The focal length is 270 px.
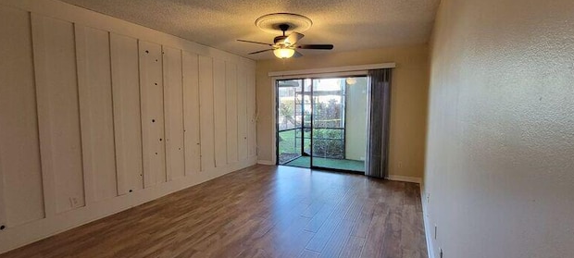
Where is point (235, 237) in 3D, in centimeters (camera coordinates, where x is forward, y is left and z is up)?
(291, 55, -117)

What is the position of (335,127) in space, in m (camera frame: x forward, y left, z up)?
(6.32, -1.14, 0.04)

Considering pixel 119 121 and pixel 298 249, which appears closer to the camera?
pixel 298 249

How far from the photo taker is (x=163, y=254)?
8.43ft

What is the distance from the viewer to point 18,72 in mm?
2732

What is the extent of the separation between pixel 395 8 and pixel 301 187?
3084 millimetres

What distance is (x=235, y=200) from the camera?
4.08 m

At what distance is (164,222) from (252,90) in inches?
151

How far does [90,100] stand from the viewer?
11.0 ft

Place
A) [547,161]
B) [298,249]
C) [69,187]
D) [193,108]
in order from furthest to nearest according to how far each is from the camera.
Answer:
[193,108] → [69,187] → [298,249] → [547,161]

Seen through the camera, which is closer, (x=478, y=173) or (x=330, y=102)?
(x=478, y=173)

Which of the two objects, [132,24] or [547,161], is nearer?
[547,161]

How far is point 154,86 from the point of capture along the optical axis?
162 inches

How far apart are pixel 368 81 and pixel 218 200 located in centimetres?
357

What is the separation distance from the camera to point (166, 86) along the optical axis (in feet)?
14.1

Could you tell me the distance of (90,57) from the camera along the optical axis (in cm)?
332

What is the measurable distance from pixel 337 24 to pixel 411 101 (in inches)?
90.0

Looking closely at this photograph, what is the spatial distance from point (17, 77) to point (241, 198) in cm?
292

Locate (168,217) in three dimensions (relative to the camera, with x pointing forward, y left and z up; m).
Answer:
(3.45, 1.51, -1.13)

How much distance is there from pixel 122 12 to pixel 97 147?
1.72m

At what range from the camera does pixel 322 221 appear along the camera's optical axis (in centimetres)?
329

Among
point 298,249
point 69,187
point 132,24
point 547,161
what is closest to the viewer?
point 547,161

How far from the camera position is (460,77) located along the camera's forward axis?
1579mm
